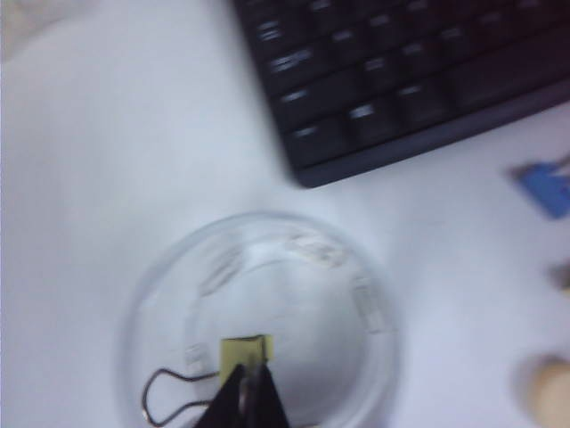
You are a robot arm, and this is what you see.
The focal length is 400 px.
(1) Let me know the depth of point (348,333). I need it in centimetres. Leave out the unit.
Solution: 19.7
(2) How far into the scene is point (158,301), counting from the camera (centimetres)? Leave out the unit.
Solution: 21.2
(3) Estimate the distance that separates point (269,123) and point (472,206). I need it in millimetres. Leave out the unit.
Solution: 114
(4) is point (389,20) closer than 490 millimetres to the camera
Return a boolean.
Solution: True
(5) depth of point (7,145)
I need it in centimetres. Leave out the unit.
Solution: 24.3
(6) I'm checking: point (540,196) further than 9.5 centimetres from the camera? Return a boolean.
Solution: True
